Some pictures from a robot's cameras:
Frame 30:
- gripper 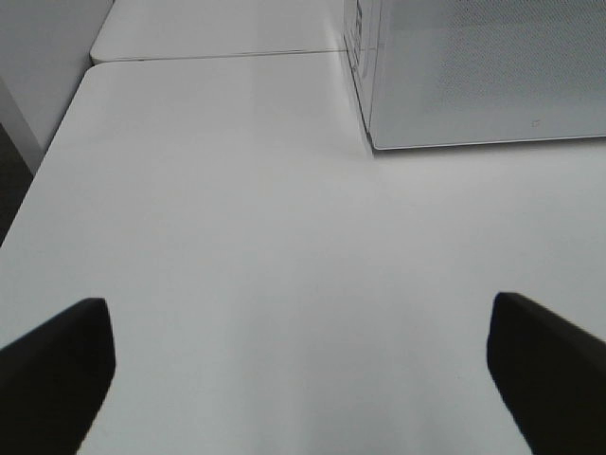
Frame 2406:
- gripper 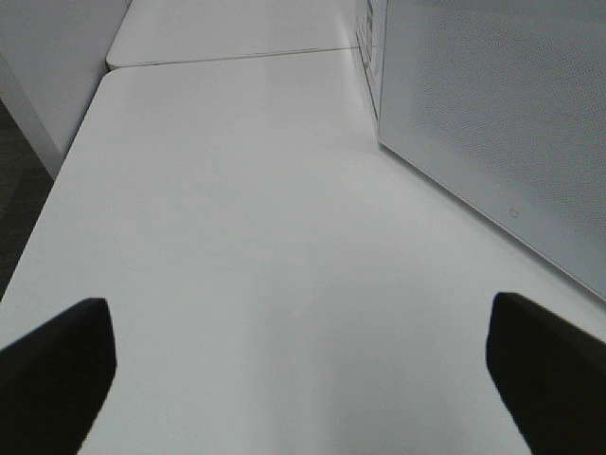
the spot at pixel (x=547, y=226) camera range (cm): 37.7
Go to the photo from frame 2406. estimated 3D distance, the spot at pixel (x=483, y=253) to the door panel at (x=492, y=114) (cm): 12.1
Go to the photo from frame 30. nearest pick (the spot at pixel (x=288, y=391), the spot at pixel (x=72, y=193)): spot at pixel (x=288, y=391)
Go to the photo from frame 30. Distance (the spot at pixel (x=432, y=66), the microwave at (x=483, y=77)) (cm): 5.5
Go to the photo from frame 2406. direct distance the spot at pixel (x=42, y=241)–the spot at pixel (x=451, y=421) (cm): 39.3
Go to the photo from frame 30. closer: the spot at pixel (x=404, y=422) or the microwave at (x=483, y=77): spot at pixel (x=404, y=422)
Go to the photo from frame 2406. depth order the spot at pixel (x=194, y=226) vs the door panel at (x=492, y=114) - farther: spot at pixel (x=194, y=226)
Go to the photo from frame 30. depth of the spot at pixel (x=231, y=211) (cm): 47.1
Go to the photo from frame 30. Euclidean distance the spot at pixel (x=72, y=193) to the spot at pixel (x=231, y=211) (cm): 17.1
